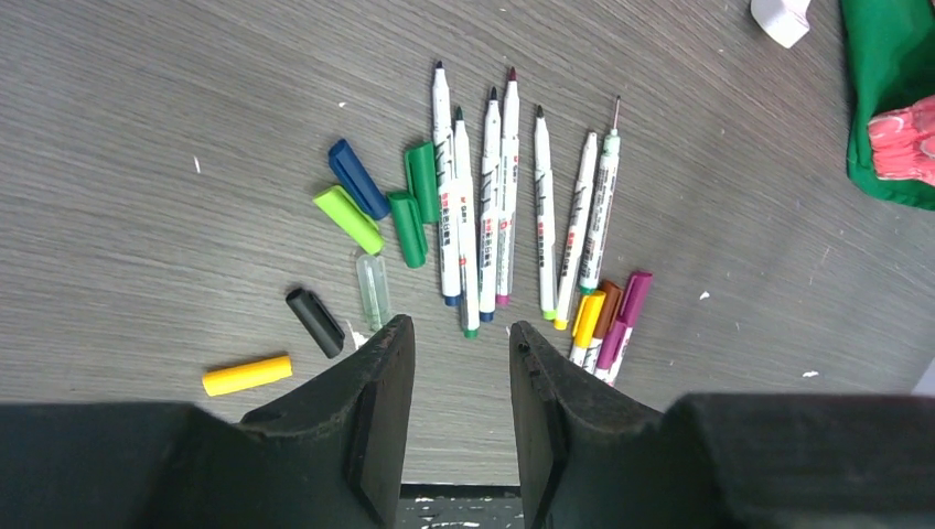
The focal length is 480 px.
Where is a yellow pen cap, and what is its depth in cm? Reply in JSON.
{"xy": [592, 302], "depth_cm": 32.1}
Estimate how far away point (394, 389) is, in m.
0.104
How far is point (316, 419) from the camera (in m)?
0.068
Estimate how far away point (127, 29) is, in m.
0.182
